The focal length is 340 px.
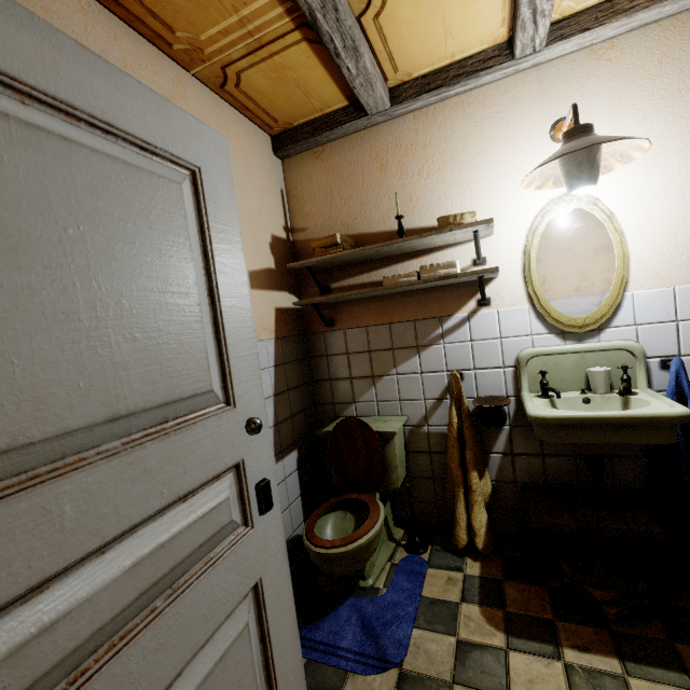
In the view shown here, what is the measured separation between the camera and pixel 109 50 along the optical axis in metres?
1.44

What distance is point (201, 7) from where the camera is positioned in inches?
58.5

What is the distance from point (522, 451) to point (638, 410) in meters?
0.75

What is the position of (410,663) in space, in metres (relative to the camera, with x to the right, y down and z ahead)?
(0.28, 1.38, 1.50)

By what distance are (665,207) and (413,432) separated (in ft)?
6.22

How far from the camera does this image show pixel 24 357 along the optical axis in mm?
569

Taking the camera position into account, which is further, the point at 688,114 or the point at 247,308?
the point at 688,114

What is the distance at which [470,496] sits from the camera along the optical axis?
6.86 ft

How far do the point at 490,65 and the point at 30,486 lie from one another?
263 centimetres

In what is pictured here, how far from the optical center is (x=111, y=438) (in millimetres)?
700

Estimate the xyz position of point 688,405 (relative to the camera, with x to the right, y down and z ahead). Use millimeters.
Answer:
(1728, 307, 1736)

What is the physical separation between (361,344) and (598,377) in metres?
1.42

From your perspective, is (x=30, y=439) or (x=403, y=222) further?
(x=403, y=222)

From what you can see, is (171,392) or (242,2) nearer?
(171,392)

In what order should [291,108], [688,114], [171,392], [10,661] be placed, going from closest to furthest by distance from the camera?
[10,661] < [171,392] < [688,114] < [291,108]

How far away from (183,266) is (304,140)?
1.97 meters

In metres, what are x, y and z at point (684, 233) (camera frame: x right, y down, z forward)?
(1.74, -0.57, 1.78)

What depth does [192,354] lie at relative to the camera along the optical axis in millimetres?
885

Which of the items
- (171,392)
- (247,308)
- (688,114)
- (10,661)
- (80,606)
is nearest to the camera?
(10,661)

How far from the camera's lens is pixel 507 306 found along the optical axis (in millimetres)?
2125

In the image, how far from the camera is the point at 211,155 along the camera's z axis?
3.35 ft

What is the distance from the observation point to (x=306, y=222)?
259 centimetres

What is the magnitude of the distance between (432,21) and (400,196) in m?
0.86
